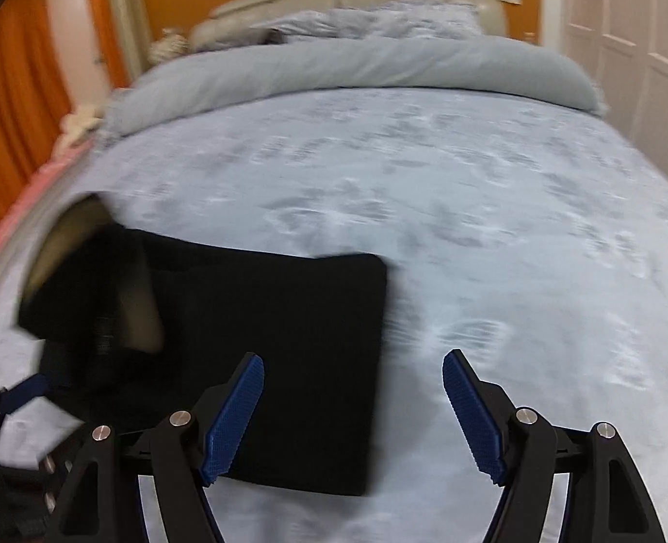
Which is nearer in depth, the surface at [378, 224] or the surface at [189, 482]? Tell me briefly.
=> Going with the surface at [189, 482].
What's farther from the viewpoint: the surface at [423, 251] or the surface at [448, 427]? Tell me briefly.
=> The surface at [423, 251] lies farther out.
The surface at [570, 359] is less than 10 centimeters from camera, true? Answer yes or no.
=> No.
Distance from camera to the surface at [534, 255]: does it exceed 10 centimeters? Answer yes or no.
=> Yes.
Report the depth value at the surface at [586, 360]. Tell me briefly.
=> 17.6 centimeters, roughly.
